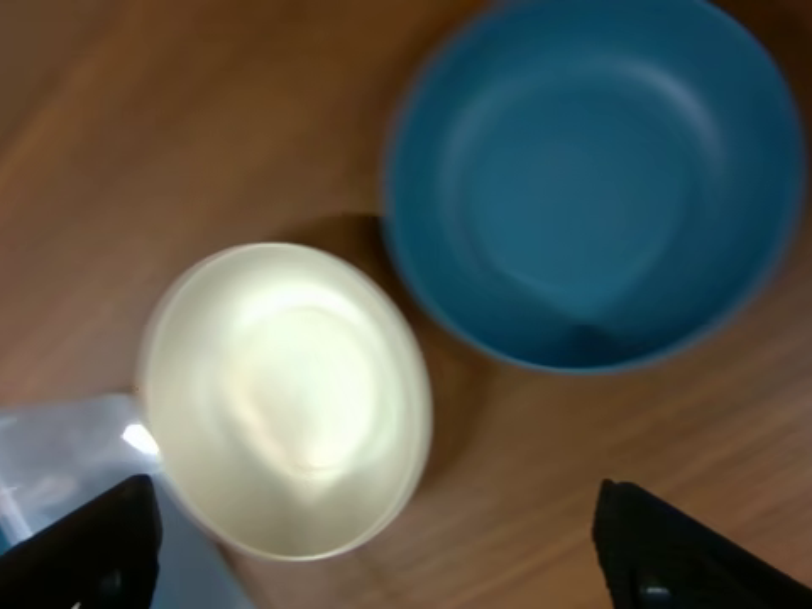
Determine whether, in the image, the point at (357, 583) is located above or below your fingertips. Below.
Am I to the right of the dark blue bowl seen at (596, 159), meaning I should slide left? No.
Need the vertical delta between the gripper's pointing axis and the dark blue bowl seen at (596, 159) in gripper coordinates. Up by 1.4 centimetres.
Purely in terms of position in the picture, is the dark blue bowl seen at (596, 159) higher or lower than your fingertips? Higher.
